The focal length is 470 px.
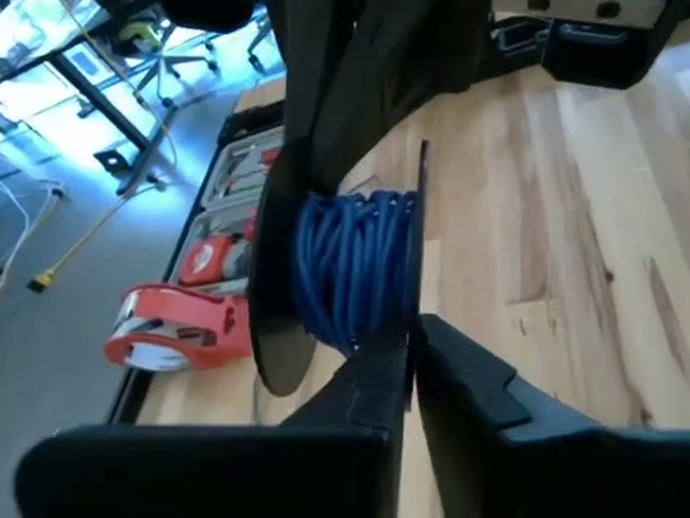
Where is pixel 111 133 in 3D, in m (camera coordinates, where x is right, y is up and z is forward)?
(-1.744, 0.941, 3.518)

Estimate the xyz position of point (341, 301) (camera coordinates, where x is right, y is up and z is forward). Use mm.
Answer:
(-1, -11, 120)

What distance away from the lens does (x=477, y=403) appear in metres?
0.06

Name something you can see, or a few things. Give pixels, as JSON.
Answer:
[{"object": "wound blue wire", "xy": [355, 266]}]

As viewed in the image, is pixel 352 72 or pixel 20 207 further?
pixel 20 207

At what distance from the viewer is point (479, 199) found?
17.20 inches

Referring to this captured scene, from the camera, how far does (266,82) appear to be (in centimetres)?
78.5

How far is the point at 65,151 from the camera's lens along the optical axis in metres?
3.72

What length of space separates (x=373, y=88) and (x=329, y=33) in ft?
0.07

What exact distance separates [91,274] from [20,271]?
29.45 inches

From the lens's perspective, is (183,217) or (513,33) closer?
(513,33)

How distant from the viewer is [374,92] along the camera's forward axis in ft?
0.46

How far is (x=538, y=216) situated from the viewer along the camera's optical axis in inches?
15.62

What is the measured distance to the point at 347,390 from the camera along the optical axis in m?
0.07

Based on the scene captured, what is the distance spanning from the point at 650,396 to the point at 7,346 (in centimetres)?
284.8

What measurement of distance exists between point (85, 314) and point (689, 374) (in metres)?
2.44

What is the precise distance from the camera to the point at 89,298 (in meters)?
2.30

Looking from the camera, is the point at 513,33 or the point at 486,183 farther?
the point at 513,33
